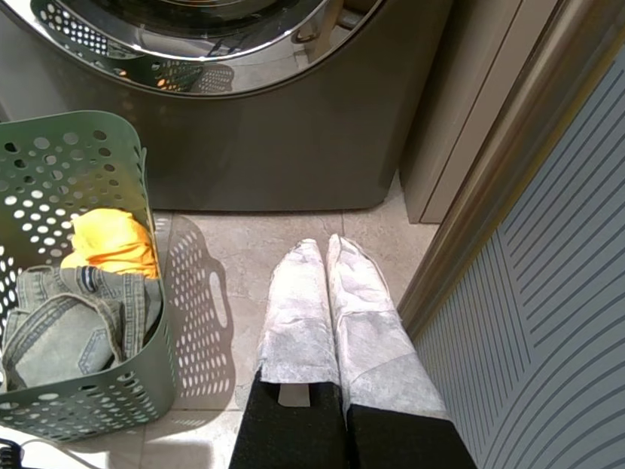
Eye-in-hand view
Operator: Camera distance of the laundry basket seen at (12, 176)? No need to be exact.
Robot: 0.70 m
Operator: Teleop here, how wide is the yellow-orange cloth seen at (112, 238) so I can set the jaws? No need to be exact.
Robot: 0.12 m
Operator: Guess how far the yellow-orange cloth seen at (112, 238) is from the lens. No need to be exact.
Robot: 0.76 m
